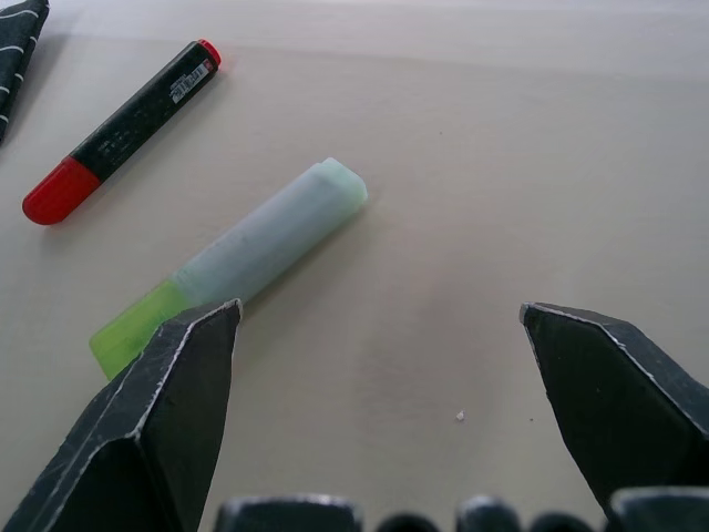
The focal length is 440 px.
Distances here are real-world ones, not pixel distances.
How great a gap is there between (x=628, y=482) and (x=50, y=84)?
0.334 meters

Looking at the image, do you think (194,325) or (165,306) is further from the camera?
(165,306)

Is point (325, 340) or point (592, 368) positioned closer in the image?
point (592, 368)

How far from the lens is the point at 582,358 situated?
0.079 metres

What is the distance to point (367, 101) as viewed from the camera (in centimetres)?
19.8

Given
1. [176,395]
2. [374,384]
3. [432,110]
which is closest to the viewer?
[176,395]

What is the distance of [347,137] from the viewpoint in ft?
0.621

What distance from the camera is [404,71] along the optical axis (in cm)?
20.2

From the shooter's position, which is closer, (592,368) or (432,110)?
(592,368)

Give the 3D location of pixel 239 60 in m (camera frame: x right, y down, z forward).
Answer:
(-0.059, -0.110, 0.234)

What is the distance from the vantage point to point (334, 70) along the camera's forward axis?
0.701 feet

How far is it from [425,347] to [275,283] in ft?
0.202

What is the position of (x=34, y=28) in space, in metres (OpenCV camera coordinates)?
(-0.211, -0.159, 0.290)

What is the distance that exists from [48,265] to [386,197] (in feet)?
0.512

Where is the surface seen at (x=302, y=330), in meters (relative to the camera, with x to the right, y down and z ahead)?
(-0.016, 0.023, 0.152)

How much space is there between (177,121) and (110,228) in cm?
6.5

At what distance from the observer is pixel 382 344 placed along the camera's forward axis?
5.59 inches

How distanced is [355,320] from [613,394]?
0.293 ft

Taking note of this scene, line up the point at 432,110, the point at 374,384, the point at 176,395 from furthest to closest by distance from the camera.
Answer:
the point at 432,110 > the point at 374,384 > the point at 176,395

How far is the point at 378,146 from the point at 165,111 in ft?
0.390

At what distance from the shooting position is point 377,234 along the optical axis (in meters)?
0.164

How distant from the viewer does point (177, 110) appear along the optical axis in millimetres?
226

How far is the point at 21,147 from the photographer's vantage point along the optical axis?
24.1 cm
